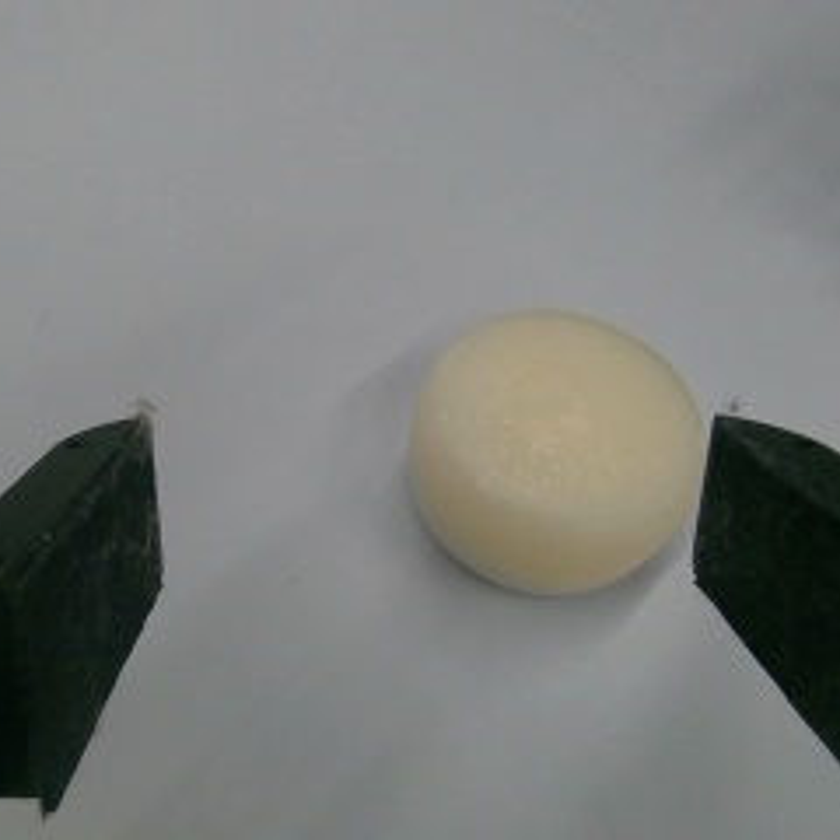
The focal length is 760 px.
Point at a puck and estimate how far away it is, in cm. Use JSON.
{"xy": [554, 453], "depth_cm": 16.1}
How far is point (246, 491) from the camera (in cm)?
19.3
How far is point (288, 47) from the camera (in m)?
0.309
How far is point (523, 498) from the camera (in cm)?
15.8
